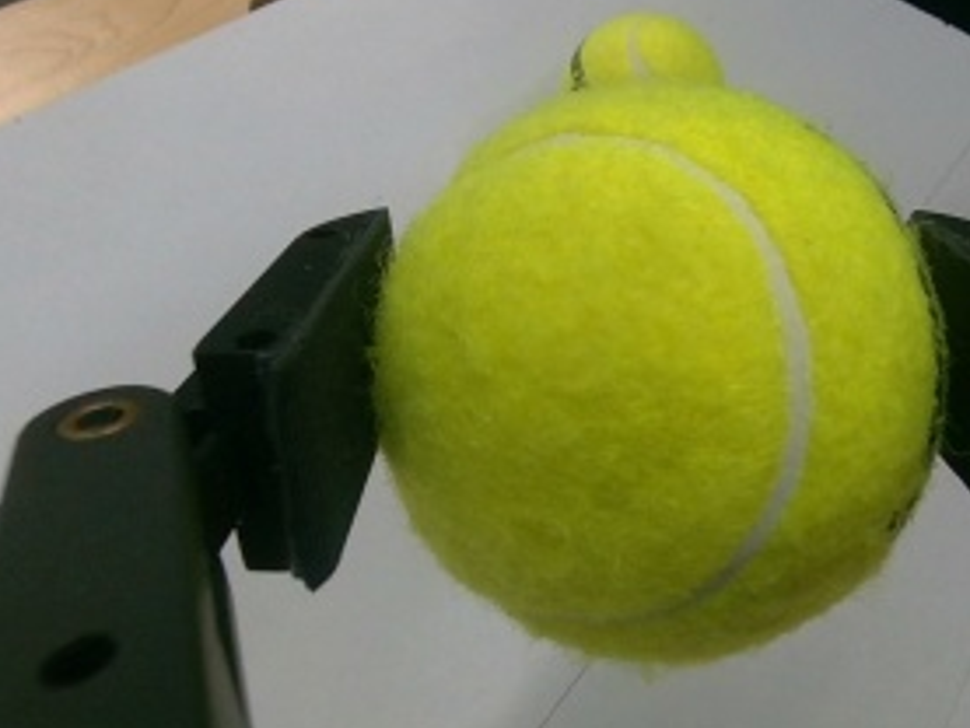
Is the yellow tennis ball at (656, 355)'s width under 4 in? (Y/N)
Y

how far away is the yellow tennis ball at (656, 355) from the camera in this shot
A rough figure will do.
3 in

